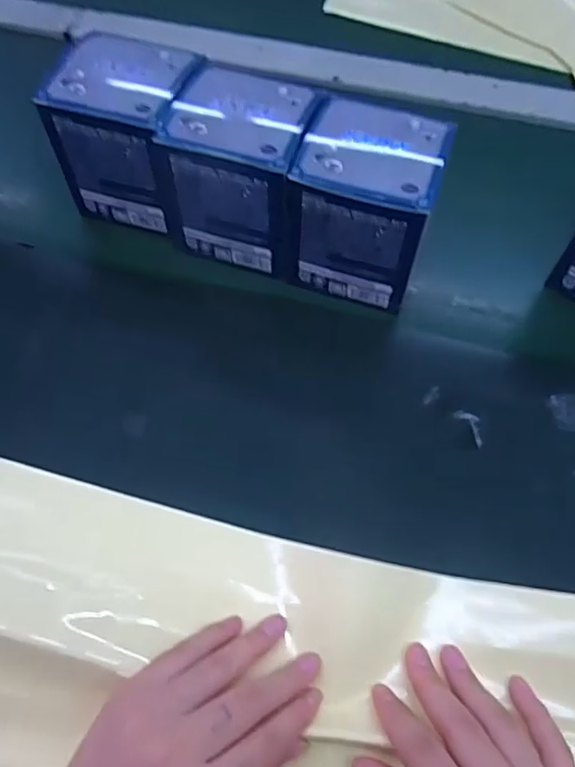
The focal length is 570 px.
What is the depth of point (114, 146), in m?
0.345
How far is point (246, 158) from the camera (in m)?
0.333
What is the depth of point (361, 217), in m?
0.323
